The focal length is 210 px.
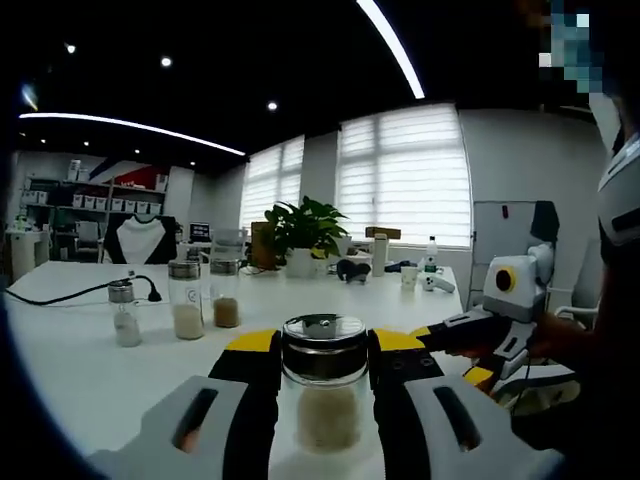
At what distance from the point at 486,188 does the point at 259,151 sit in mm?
3870

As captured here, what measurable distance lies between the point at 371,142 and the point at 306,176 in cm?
109.4

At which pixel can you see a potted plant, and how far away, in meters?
(303, 232), 0.905 meters

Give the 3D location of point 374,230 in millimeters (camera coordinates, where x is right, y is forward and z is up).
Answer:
(405, 1756, 65)

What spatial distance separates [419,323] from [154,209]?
5053mm

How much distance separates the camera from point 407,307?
0.516 meters

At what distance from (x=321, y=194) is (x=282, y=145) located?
1.450 metres

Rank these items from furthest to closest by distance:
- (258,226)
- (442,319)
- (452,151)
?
1. (452,151)
2. (258,226)
3. (442,319)

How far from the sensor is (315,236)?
932 millimetres

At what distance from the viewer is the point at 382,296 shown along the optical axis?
25.30 inches

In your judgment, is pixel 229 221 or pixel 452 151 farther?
pixel 229 221

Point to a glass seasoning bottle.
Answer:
[324,385]

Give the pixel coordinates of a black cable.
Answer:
(71, 296)

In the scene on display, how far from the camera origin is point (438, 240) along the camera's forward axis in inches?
78.55

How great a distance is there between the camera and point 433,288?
2.446 feet

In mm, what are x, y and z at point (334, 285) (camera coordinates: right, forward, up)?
(29, 792, -181)

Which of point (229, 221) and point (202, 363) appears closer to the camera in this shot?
point (202, 363)

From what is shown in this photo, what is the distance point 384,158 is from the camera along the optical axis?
2.394m

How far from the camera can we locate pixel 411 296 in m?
0.633

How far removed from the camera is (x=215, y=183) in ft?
15.882
